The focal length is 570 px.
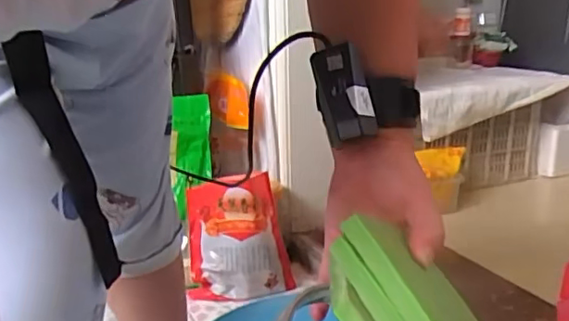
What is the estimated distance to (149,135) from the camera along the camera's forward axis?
68.3cm

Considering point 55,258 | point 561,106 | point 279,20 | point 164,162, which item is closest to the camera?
point 55,258

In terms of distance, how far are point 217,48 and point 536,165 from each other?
108.2 cm

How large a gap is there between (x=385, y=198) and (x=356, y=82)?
0.266ft

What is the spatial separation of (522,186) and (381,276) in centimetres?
174.1

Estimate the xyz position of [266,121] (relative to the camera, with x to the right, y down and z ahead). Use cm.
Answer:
(-4.4, -9.6, 139.0)

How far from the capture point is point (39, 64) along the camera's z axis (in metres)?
0.421

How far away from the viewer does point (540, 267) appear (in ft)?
6.053

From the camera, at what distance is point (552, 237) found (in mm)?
1866

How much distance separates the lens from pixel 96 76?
0.548 meters

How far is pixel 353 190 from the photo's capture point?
1.351 ft

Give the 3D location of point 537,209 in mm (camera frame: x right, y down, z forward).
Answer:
(832, 160, 1886)

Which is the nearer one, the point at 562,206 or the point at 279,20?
the point at 279,20

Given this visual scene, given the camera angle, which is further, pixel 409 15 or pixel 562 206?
pixel 562 206

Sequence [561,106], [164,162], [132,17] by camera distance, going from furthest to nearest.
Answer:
1. [561,106]
2. [164,162]
3. [132,17]

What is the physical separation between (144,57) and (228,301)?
73.4 centimetres

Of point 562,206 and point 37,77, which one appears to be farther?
point 562,206

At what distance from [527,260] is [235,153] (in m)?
1.030

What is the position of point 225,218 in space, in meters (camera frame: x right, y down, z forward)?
(-0.121, 0.120, 1.181)

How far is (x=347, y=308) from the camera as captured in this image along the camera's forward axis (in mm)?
318

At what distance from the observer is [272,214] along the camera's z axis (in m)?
1.230

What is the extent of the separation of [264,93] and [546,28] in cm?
116.5

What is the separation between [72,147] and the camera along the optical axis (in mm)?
435
